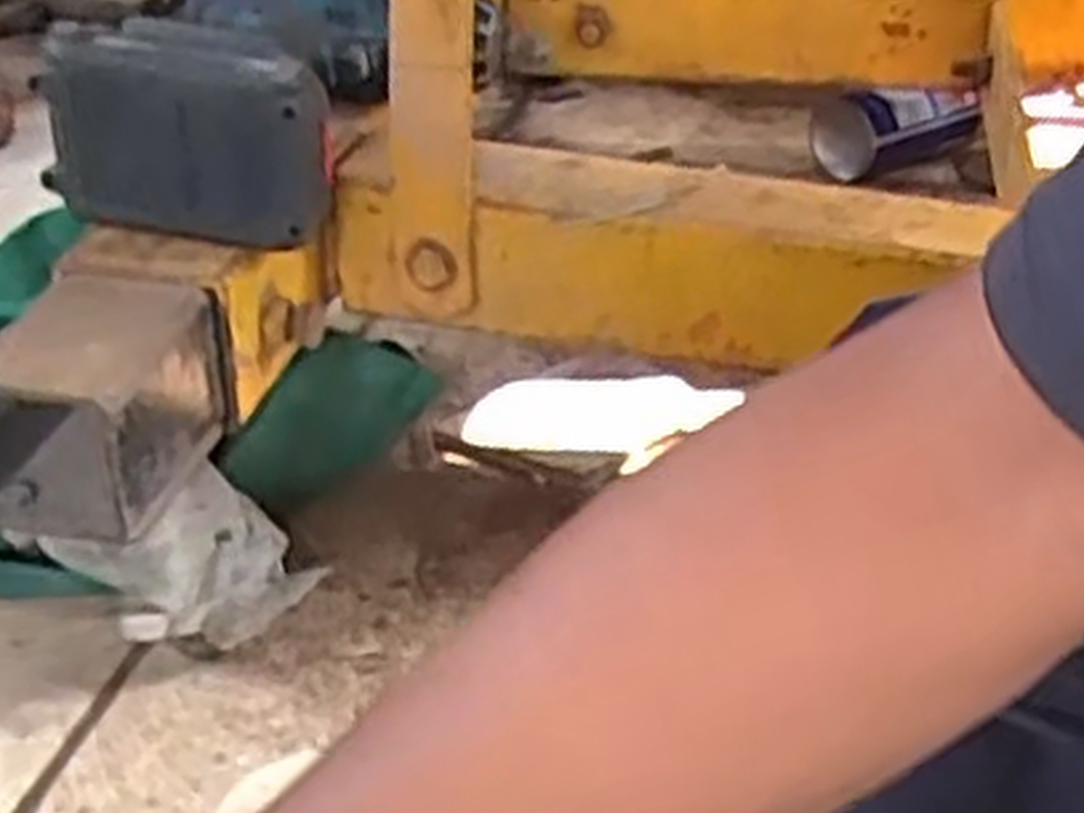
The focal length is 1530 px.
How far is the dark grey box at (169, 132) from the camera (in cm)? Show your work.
Opposite edges: (48, 117), (330, 117)
True span ≈ 11.7 cm
Span in the image = 330 - 48 = 282 px
Depth = focal length × true span / span in the image = 1530 × 11.7 / 282 = 63.5 cm
